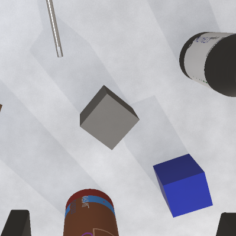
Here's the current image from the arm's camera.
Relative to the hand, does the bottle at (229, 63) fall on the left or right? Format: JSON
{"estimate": "right"}
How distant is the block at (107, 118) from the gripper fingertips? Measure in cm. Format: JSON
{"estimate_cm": 18}
